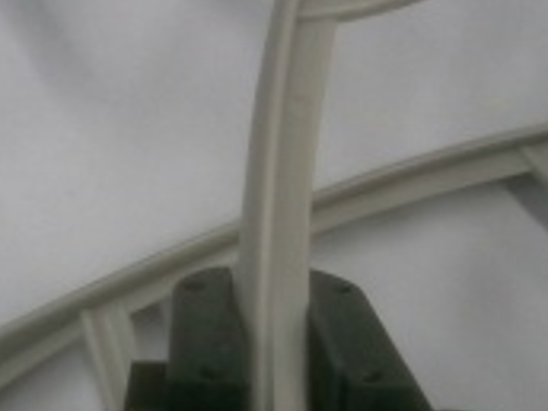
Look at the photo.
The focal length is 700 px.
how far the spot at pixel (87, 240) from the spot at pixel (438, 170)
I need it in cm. roughly 8.5 cm
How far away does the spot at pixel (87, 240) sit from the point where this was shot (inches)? roughly 6.5 in
